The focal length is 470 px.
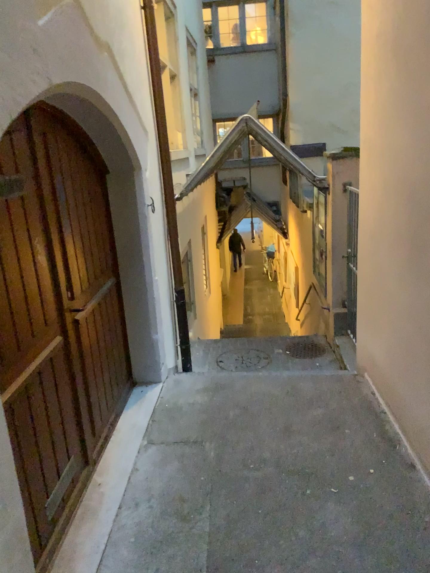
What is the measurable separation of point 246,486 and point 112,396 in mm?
1272

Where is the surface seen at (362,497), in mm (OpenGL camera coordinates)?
(804, -1171, -2564)

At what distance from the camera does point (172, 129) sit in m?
4.75

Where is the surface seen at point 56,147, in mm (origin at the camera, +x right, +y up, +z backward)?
(-864, 725, -2596)

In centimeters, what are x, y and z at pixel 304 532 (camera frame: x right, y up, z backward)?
(45, -125, -235)

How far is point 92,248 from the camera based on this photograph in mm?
3119

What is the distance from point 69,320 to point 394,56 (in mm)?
2424

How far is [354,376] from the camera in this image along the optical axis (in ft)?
13.2

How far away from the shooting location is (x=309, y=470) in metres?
2.80

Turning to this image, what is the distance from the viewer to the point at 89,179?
10.5ft

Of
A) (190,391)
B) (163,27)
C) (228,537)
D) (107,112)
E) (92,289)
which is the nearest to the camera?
(228,537)

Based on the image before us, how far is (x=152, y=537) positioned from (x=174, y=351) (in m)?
2.02

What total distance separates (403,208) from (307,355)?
213cm

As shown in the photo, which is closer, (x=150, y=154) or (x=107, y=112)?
(x=107, y=112)

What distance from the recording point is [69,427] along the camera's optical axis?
101 inches

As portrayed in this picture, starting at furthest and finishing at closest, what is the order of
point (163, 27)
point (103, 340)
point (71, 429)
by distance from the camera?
point (163, 27) > point (103, 340) > point (71, 429)

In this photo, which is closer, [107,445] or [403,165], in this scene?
[403,165]

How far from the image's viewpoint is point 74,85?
211 centimetres

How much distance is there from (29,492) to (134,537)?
0.99m

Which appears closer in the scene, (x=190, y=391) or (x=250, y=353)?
(x=190, y=391)

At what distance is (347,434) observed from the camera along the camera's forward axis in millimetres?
3145

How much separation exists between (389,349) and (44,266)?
2255mm

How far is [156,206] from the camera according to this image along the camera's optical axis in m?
4.21
